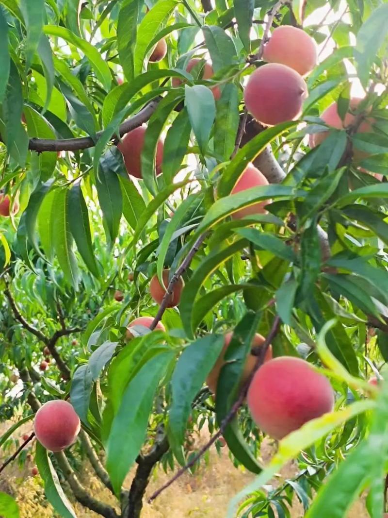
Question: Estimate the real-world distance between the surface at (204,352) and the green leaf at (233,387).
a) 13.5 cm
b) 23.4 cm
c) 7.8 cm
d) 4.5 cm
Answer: d)

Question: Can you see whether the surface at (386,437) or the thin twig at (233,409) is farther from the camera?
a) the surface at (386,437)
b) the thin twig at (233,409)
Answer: b)

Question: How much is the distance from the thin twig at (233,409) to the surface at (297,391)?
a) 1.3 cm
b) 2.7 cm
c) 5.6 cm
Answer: c)

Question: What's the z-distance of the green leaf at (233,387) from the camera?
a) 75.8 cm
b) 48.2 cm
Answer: a)

